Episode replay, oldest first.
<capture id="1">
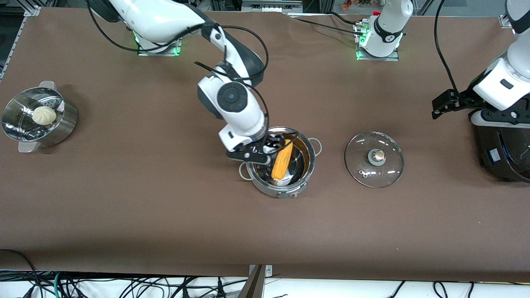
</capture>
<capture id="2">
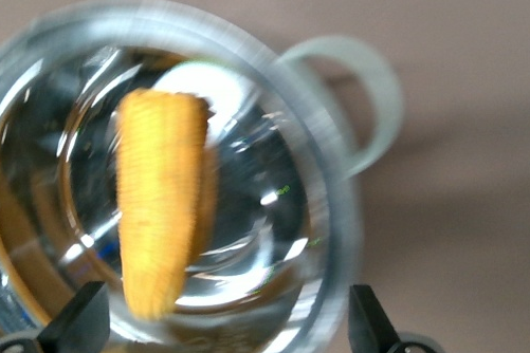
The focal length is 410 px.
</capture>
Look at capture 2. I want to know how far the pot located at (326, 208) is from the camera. Its depth is about 21.4 cm.
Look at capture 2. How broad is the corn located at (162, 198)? 6.4 cm or so.
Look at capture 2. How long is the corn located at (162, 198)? My estimate is 13.9 cm.
